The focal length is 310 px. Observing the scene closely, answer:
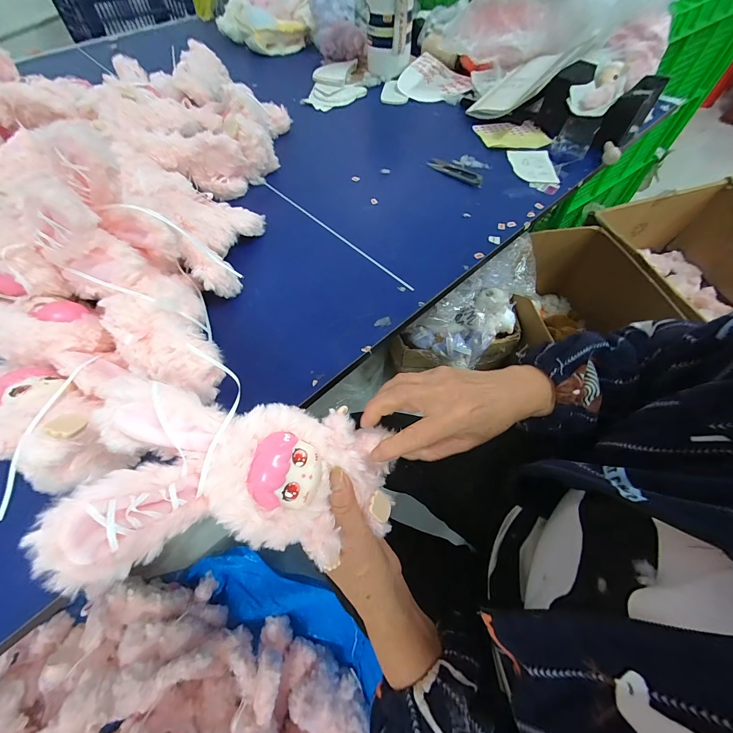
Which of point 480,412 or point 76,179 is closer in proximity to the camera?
point 480,412

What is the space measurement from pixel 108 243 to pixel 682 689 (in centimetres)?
49.6

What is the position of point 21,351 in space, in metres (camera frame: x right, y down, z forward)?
(-0.312, -0.014, 0.281)

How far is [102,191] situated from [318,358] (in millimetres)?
260

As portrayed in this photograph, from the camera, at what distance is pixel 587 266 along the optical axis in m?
0.904

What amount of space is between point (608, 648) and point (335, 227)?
487 mm

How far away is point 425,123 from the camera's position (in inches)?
23.64

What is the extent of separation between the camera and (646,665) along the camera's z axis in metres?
0.153

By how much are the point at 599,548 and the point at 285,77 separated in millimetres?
991

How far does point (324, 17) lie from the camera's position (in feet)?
2.371

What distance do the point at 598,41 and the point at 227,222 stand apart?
2.530ft

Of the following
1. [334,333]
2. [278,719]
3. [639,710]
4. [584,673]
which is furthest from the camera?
[278,719]

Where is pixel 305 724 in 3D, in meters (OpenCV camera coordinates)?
(-0.096, 0.565, 0.490)

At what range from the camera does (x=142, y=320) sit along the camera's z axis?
0.975ft

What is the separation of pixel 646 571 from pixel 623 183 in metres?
1.315

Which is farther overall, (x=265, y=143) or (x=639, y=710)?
(x=265, y=143)

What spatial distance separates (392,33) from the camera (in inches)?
24.10

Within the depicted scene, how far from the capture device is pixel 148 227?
1.028 ft

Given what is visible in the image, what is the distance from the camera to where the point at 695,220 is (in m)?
0.972

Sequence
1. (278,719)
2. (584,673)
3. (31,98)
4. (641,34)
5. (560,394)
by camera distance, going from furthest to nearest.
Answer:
(641,34), (278,719), (31,98), (560,394), (584,673)

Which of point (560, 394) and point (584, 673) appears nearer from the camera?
point (584, 673)

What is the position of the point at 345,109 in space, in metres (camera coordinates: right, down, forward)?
(-0.044, -0.527, 0.636)

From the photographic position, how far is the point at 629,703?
15.4 centimetres
